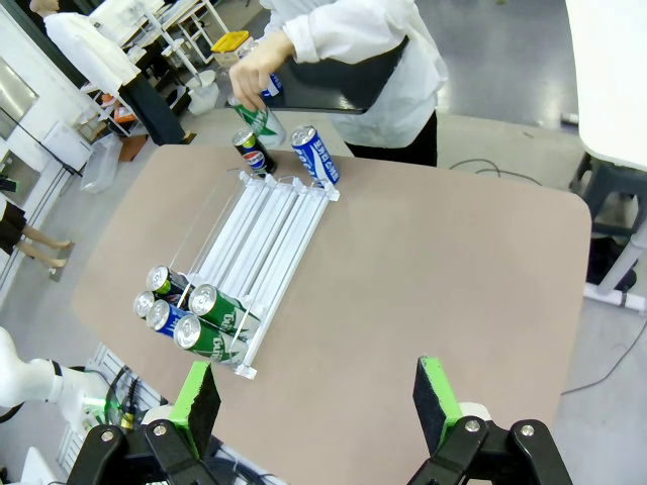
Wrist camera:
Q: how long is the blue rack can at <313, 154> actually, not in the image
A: 118 millimetres
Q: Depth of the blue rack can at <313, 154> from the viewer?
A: 645 millimetres
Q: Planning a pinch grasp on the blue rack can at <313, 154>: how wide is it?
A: 51 millimetres
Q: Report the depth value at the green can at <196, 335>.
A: 499 millimetres
